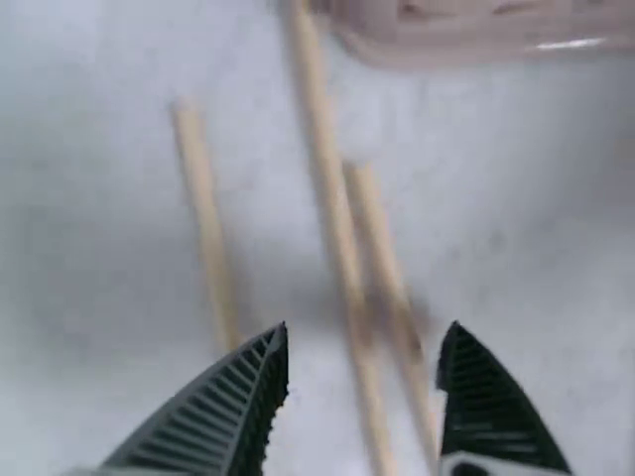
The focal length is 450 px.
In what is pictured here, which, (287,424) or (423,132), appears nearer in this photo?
(423,132)

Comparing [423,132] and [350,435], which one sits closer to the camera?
[423,132]

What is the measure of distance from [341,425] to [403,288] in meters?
0.049

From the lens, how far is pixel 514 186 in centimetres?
12.1

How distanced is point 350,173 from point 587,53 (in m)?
0.066

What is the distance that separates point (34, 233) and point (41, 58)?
1.85 inches

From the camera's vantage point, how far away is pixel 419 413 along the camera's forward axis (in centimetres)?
13.9

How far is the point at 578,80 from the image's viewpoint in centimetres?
11.4

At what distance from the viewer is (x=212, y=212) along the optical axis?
0.407ft

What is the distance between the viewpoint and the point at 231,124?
0.387 feet

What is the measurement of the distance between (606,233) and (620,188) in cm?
1.2

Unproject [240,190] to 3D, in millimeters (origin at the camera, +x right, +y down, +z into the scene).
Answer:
(-21, -13, 122)

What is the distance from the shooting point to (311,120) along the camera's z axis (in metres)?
0.117

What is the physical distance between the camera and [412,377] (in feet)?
0.446

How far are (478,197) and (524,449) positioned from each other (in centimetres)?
6.4

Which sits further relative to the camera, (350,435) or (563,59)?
(350,435)

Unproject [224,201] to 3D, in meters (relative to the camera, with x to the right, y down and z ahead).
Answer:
(-0.026, -0.010, 0.123)

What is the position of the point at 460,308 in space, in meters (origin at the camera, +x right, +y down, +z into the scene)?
(0.041, 0.020, 0.130)

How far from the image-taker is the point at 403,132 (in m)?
0.118

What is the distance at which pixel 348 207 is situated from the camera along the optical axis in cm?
12.3

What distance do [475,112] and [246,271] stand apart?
75mm
